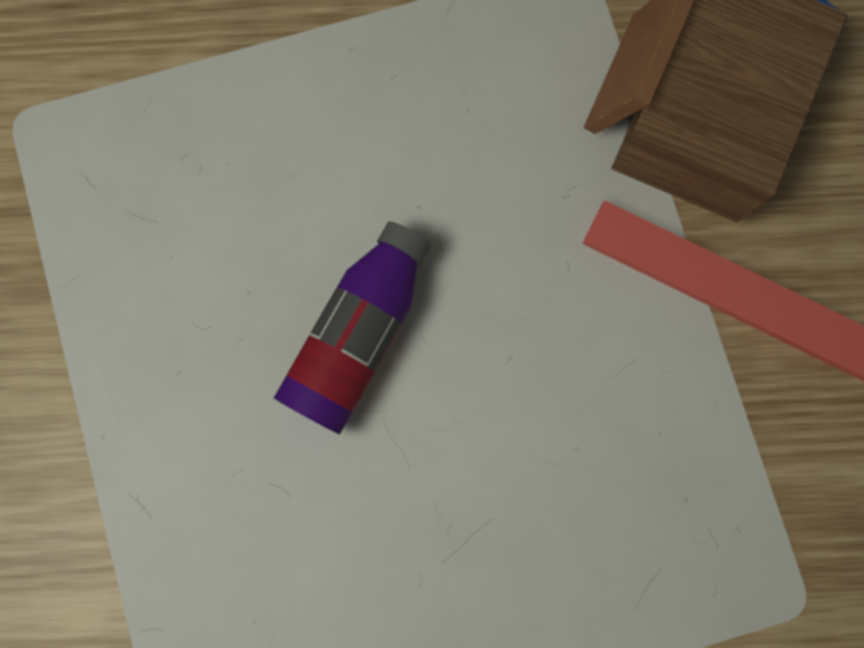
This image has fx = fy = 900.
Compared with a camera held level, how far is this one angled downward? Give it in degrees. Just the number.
82
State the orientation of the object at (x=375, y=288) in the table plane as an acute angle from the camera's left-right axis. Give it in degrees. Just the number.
61
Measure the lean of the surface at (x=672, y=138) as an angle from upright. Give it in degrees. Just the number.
90
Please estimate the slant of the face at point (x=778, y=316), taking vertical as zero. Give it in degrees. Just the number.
90
